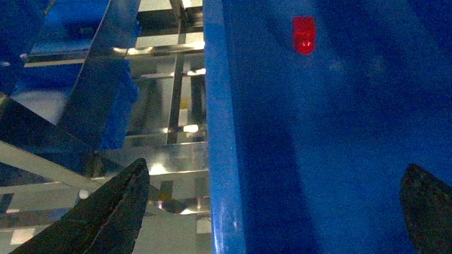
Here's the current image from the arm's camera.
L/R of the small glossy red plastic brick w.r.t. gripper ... right
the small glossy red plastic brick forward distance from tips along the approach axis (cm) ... 38.1
